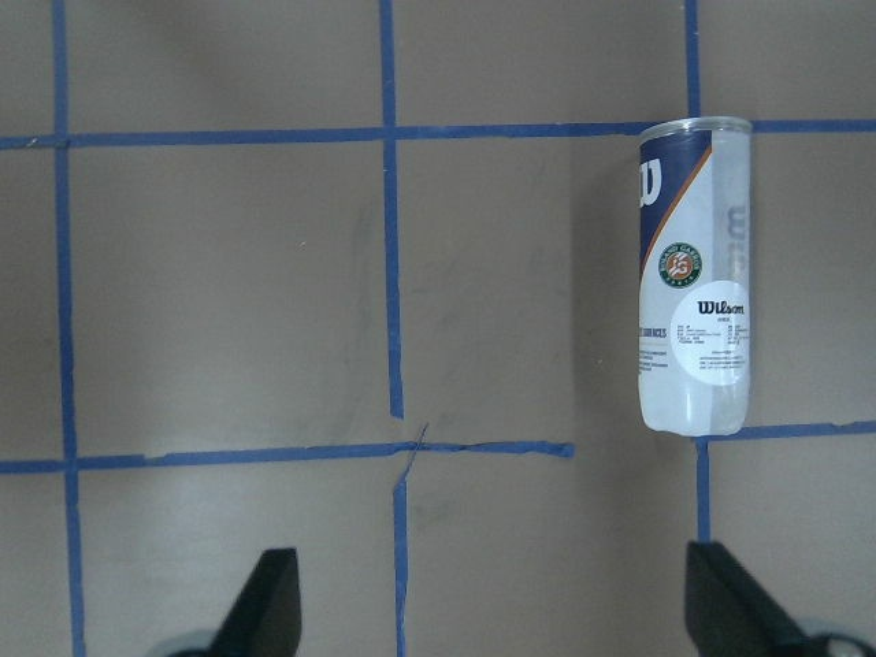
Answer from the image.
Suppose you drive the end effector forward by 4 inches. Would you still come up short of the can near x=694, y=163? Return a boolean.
true
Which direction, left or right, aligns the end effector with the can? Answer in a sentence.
To center on the can, the arm must translate right.
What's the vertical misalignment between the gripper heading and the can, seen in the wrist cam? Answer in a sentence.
According to the wrist camera, the can sits relative to the claw's center line at 5.5 inches up.
